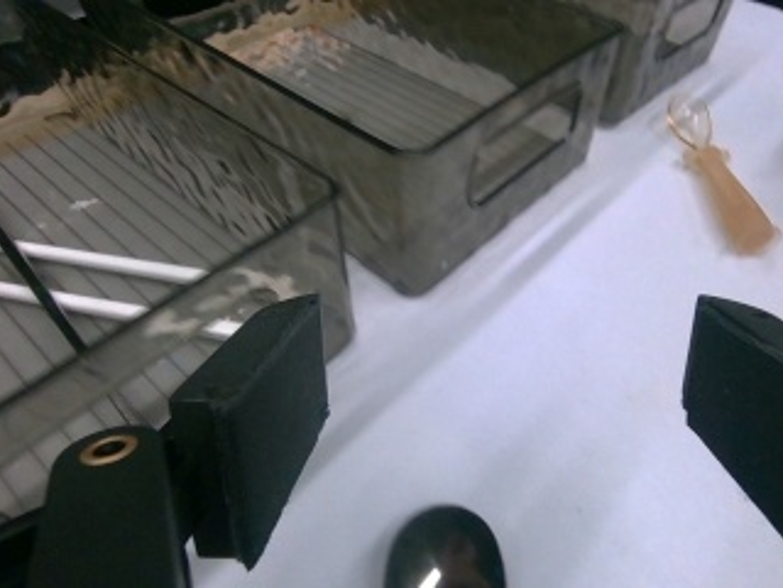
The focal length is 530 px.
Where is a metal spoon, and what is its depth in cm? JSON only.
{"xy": [444, 554], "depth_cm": 15.4}
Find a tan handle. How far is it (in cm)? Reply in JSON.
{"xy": [749, 231], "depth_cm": 26.2}
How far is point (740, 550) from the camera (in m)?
0.176
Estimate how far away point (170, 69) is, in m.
0.258
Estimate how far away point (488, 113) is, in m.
0.200
